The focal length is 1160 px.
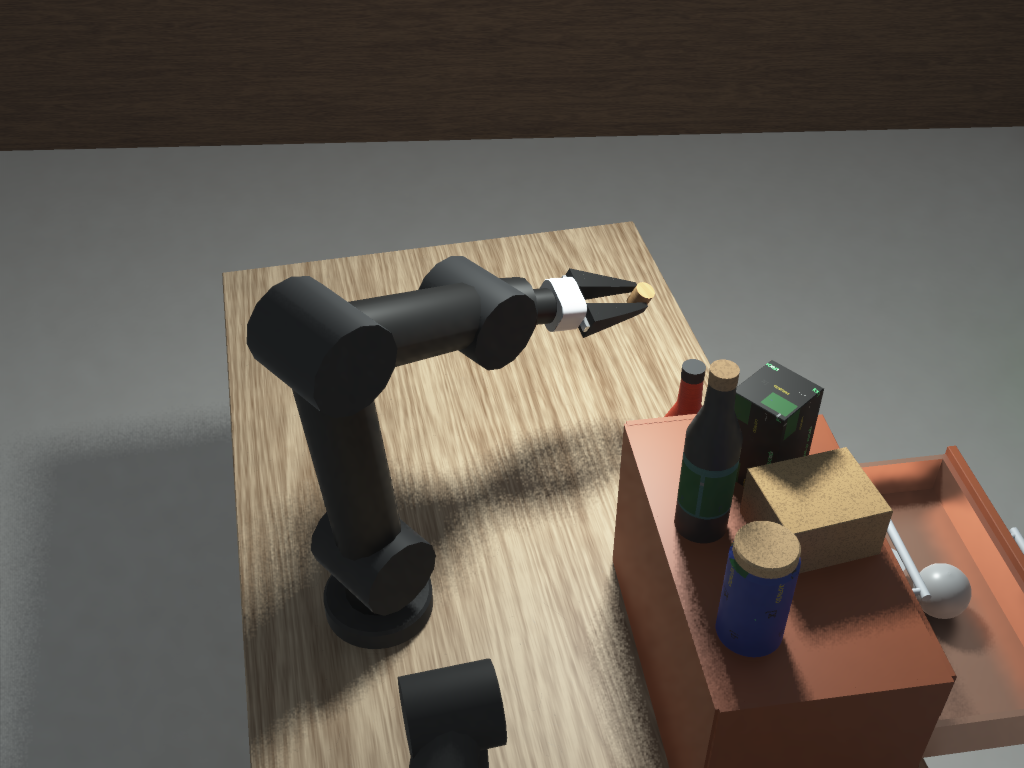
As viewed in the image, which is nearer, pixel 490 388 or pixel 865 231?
pixel 490 388

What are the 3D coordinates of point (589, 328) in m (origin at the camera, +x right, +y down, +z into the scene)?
(0.105, -0.075, 1.576)

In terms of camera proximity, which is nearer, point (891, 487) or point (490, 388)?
point (891, 487)

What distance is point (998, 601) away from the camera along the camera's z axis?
1444 mm

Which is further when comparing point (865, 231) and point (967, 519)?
point (865, 231)

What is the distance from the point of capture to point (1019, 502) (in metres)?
2.790

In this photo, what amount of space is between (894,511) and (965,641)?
0.701 ft

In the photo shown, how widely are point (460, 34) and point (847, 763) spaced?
3.076 m

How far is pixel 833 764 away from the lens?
4.065 ft

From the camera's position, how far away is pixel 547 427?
1822 millimetres

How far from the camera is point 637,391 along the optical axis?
1886mm

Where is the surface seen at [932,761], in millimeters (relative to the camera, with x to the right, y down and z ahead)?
(821, 737, 2273)

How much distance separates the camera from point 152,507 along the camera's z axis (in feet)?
9.123

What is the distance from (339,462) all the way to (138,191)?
2.841 m

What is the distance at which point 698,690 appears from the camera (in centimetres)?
120.2

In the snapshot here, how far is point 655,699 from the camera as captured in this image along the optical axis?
1.421 m

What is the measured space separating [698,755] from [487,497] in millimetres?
580
